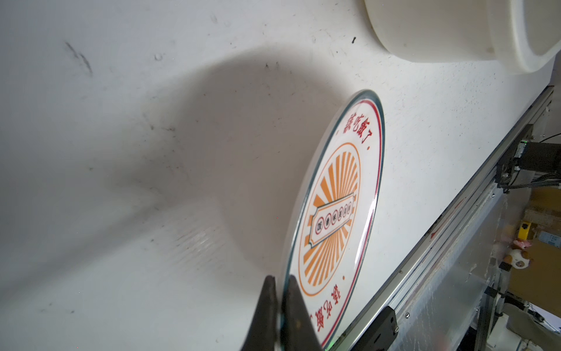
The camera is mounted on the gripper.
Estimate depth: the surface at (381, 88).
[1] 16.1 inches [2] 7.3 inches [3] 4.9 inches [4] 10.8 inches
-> [2]
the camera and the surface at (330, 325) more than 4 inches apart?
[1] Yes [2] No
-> [1]
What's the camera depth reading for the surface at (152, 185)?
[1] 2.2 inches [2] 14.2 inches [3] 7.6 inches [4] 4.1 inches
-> [4]
